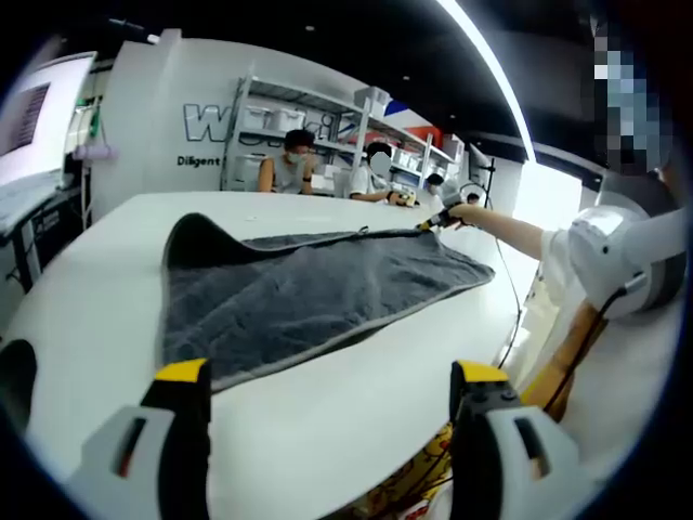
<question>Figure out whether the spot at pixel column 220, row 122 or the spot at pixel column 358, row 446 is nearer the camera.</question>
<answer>The spot at pixel column 358, row 446.</answer>
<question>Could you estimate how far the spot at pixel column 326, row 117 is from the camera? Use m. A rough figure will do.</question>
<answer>Approximately 3.3 m.</answer>
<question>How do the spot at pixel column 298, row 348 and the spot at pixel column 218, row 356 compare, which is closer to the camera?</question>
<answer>The spot at pixel column 218, row 356.</answer>
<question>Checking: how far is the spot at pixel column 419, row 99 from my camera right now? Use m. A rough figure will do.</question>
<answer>Approximately 3.8 m.</answer>
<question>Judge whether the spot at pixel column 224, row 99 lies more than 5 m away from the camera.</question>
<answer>Nope.</answer>
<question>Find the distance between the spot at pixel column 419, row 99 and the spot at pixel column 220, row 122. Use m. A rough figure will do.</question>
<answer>Approximately 4.0 m.</answer>
